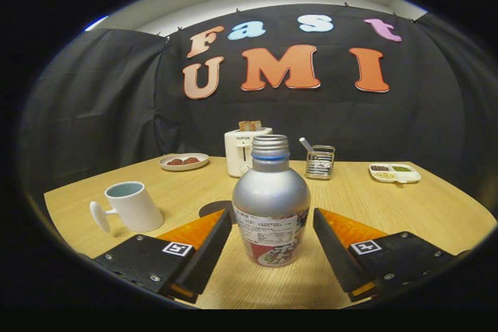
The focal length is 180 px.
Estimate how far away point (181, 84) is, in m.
0.877
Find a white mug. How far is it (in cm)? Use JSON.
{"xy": [134, 206], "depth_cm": 18.9}
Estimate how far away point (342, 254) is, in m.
0.078
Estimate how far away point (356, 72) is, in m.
0.611
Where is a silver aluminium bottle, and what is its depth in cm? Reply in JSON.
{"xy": [270, 205], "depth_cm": 12.6}
